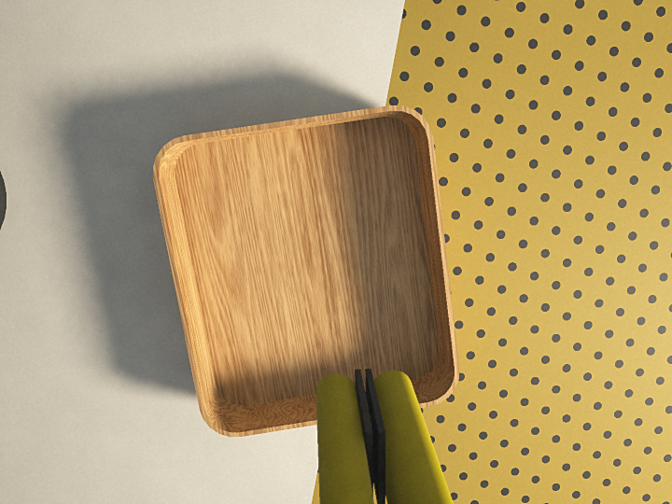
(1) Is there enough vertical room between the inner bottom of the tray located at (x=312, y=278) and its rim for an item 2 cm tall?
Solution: yes
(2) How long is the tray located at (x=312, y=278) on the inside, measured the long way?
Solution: 17 cm
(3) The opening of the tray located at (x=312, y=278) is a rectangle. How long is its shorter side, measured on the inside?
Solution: 15 cm
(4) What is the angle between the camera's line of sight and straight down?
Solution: 10 degrees
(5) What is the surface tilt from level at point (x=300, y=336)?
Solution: 0 degrees
